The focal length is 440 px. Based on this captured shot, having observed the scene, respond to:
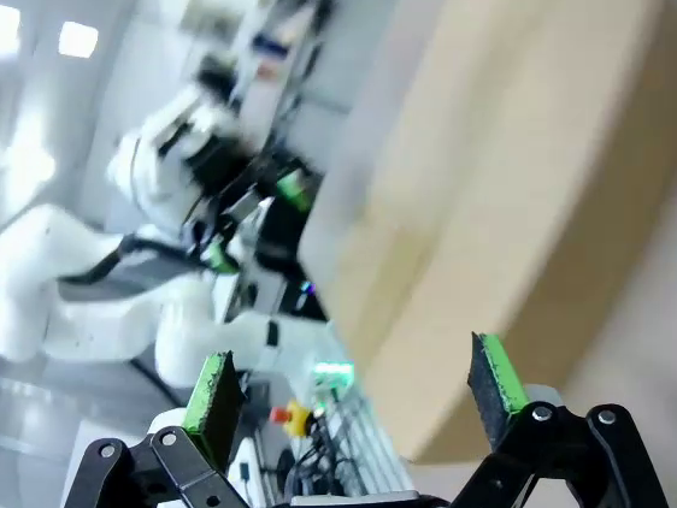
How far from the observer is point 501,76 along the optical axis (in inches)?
11.31

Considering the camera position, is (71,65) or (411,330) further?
(71,65)

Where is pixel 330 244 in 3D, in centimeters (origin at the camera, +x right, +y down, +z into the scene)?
(-1.4, -1.6, 78.5)

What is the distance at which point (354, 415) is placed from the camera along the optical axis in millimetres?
802

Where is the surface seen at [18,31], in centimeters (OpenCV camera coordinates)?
(-202.2, -140.9, 199.0)

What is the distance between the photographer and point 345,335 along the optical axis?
1.366 ft

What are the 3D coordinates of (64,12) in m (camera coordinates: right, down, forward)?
(-2.137, -1.888, 2.585)

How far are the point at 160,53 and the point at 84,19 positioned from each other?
1.719 m

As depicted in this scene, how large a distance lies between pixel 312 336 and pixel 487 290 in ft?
2.013

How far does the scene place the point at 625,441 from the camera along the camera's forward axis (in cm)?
7.8

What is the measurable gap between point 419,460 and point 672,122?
0.279 metres

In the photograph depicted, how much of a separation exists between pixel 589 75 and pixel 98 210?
600.0 cm

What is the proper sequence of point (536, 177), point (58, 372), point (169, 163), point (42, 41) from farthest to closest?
point (58, 372)
point (42, 41)
point (169, 163)
point (536, 177)

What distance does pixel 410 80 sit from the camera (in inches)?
25.96

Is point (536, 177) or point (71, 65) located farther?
point (71, 65)

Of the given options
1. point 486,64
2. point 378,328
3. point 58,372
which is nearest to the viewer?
point 486,64

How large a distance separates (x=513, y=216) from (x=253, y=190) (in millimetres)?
270

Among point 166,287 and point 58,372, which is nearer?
point 166,287

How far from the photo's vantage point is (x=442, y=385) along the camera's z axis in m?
0.271

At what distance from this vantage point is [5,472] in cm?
218.3

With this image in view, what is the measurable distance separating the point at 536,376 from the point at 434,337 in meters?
0.077

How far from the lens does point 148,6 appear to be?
14.703ft

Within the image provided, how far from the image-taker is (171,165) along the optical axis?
18.14 inches
